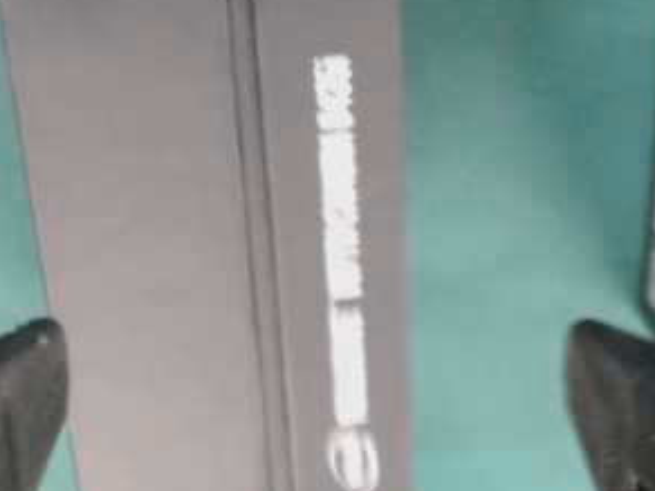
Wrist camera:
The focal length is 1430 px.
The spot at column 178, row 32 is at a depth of 18.4 centimeters.
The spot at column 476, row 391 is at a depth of 33.0 centimeters.
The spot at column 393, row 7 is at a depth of 18.4 centimeters.
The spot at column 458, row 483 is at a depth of 34.1 centimeters.
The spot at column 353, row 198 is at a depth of 19.5 centimeters.
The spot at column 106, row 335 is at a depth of 20.3 centimeters.
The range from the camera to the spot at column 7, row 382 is 14.8 centimeters.
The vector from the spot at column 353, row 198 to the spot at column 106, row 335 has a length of 4.1 centimeters.
